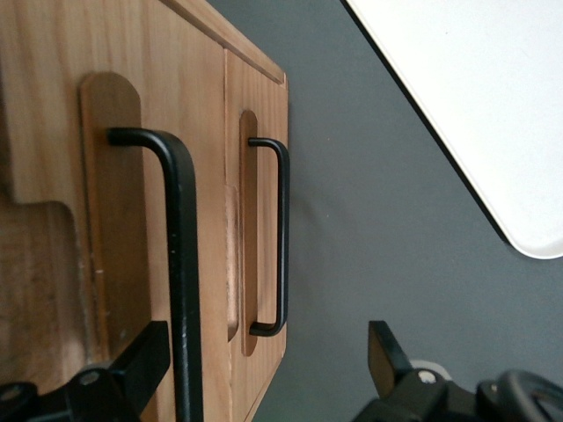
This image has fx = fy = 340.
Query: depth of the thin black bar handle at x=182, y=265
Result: Around 12.9 centimetres.
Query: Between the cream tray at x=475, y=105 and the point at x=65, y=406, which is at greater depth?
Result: The cream tray at x=475, y=105.
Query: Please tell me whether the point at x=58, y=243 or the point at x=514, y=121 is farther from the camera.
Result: I think the point at x=514, y=121.
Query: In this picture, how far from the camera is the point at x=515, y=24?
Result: Depth: 32.1 centimetres.
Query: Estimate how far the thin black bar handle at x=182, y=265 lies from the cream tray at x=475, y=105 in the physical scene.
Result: 33.8 centimetres
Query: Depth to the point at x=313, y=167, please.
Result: 39.8 centimetres from the camera.
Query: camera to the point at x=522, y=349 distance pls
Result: 36.6 centimetres or so.
